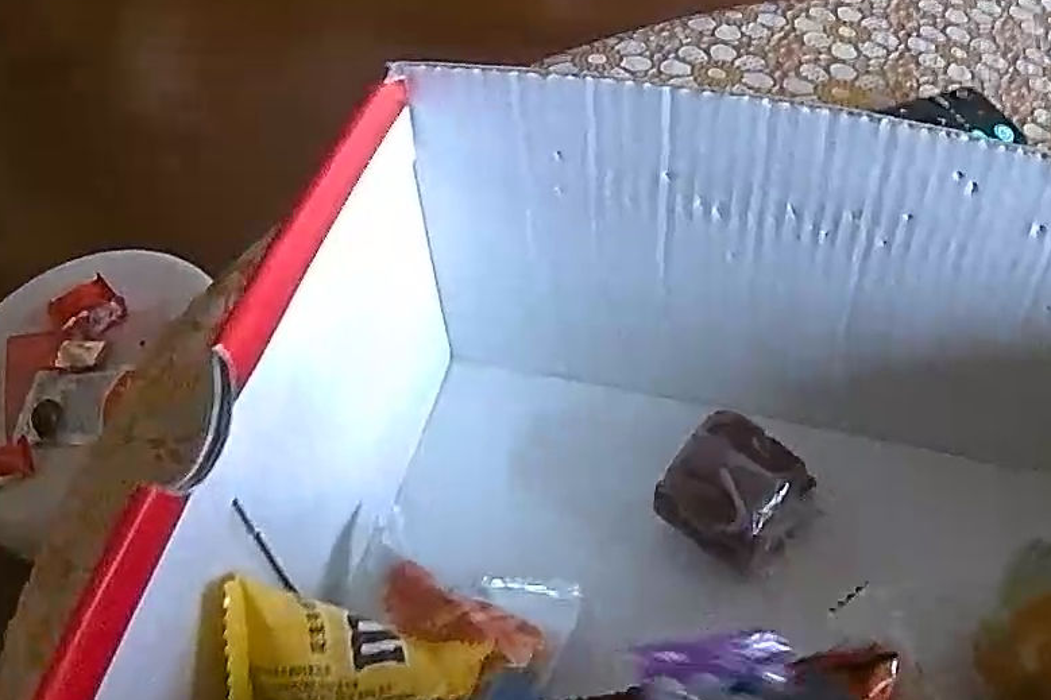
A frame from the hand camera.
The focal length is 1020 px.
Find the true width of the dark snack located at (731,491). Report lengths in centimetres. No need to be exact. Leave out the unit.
3
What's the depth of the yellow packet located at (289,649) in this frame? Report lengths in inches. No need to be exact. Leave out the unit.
7
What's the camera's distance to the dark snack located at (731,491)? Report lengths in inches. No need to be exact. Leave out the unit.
10
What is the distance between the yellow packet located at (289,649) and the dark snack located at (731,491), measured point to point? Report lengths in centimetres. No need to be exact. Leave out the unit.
11
